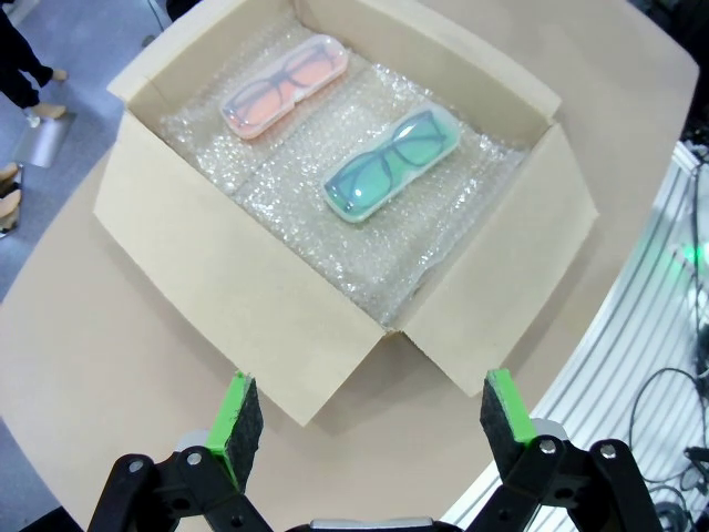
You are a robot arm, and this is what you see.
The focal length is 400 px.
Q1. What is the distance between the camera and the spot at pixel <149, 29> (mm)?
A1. 1634 millimeters

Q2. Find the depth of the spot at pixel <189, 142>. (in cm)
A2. 42.5 centimeters

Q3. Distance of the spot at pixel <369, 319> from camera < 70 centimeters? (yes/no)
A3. yes

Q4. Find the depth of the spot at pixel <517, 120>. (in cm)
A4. 36.7 centimeters

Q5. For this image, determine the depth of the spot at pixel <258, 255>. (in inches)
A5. 12.5 inches

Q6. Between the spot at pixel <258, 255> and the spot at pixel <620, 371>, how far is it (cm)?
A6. 56.4 centimeters

